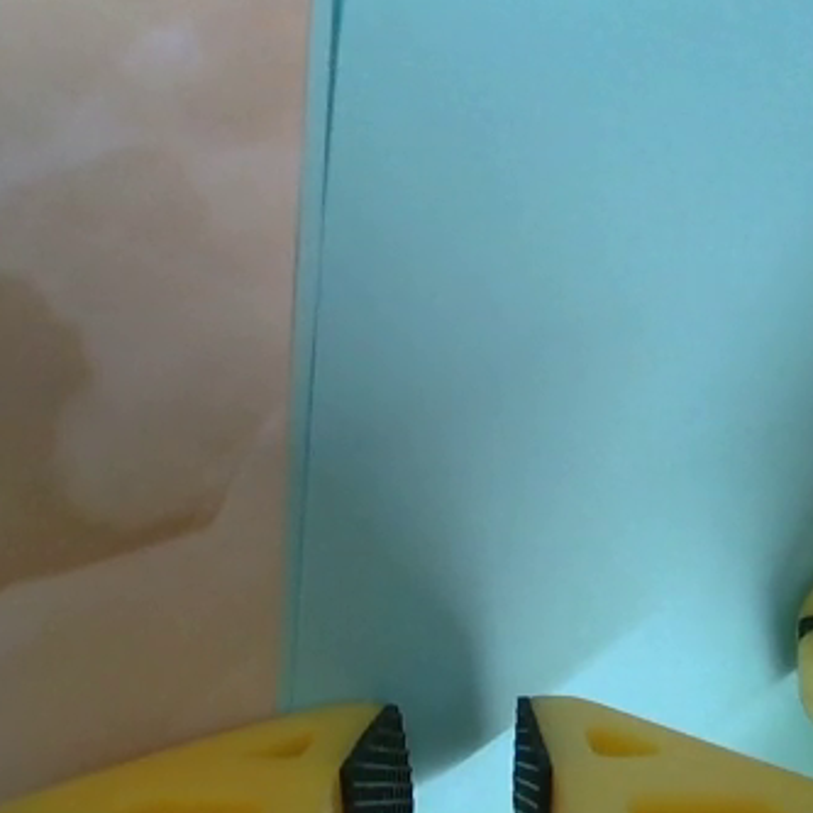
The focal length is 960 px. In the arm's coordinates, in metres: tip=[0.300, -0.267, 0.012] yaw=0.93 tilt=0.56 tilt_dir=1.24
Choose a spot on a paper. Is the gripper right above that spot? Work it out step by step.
Paper: pixel (697, 235)
Spot straight below the gripper: (435, 731)
Gap right in the picture ≈ 0.028 m
Gap up in the picture ≈ 0.047 m
Picture right, in the arm's axes = (cos(yaw), sin(yaw)) = (cos(0.93), sin(0.93)) = (0.598, 0.802)
Picture up, in the arm's axes = (-sin(yaw), cos(yaw)) = (-0.802, 0.598)
Move = gap right * picture right + gap up * picture up = 0.028 * (0.598, 0.802) + 0.047 * (-0.802, 0.598) = (-0.021, 0.051) m
New position = tip + move = (0.300, -0.267) + (-0.021, 0.051) = (0.279, -0.216) m
Length of the move = sqrt((-0.021)^2 + 0.051^2) = 0.055 m
Lined up (within 0.02 m)? 0.055 >= 0.02, so no
